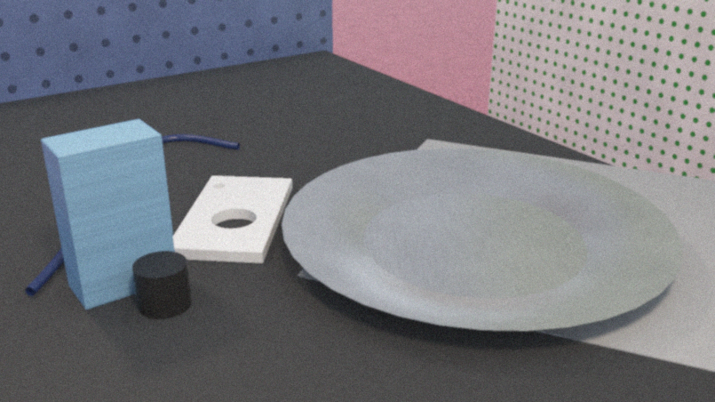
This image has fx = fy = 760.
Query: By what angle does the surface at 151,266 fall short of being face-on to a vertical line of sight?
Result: ~0°
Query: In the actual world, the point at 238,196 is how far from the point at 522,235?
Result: ~21 cm
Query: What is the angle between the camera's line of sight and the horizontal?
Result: ~25°
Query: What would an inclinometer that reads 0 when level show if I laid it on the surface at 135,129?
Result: ~0°
